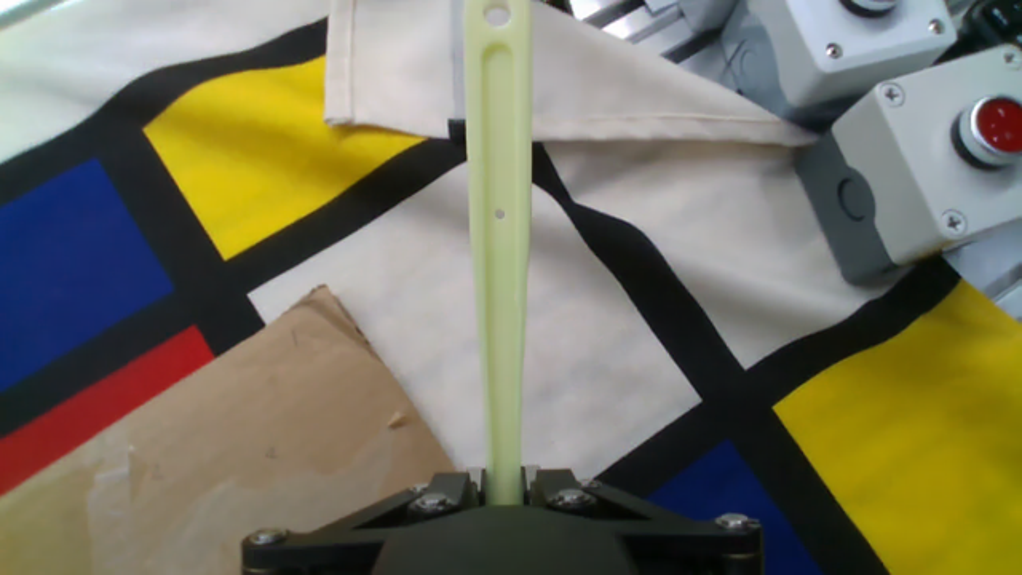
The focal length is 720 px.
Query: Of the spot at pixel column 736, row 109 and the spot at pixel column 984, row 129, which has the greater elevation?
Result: spot at pixel column 984, row 129
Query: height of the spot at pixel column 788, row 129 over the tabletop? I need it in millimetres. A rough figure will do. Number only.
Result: 21
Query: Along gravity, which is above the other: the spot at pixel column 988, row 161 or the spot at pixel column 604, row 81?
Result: spot at pixel column 988, row 161
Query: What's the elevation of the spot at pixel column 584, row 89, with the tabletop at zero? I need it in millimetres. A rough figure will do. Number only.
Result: 26
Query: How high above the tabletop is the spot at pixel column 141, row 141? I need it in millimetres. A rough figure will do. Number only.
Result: 0
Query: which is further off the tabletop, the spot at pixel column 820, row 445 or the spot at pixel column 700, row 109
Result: spot at pixel column 700, row 109
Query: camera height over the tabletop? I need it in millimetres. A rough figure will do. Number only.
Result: 340
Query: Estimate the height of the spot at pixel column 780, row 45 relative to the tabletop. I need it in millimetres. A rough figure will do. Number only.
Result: 49
